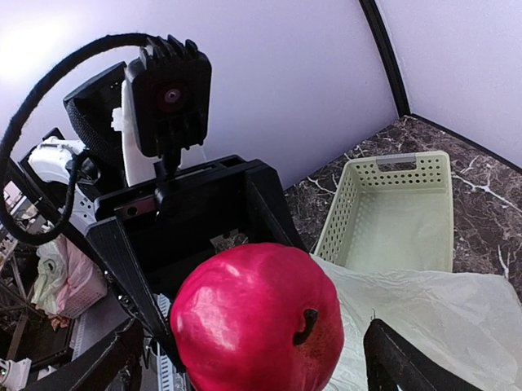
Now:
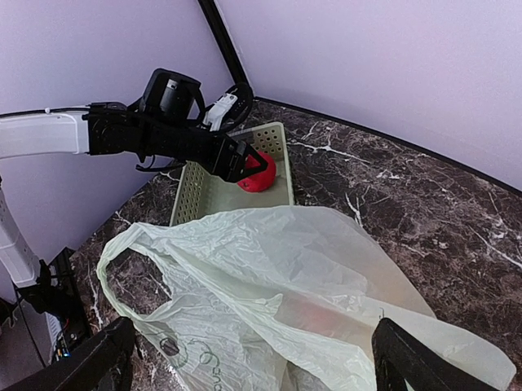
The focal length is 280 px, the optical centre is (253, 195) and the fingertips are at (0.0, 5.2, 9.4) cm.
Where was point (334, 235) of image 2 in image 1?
[502, 310]
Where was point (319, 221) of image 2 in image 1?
[492, 294]
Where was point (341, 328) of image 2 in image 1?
out of view
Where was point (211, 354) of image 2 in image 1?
out of view
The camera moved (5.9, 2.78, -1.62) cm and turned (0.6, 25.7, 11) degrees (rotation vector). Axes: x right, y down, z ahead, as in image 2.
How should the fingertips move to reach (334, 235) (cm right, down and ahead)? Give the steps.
Match in image 1: (502, 310)
Lens distortion: too large to triangulate
Depth by eye ≈ 24.8 cm
Right of the camera ≈ 7.5 cm
Down from the camera ≈ 3.6 cm
Offset = (right, down, depth) − fingertips = (7.5, 3.6, 24.8) − (0.0, 5.2, 9.4) = (7.5, -1.6, 15.4) cm
Between the fingers? no
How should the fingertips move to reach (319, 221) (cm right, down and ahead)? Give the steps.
Match in image 1: (492, 294)
Lens distortion: too large to triangulate
Depth by eye ≈ 24.8 cm
Right of the camera ≈ 6.0 cm
Down from the camera ≈ 2.4 cm
Offset = (right, down, depth) − fingertips = (6.0, 2.4, 24.8) − (0.0, 5.2, 9.4) = (6.0, -2.8, 15.4) cm
Between the fingers? no
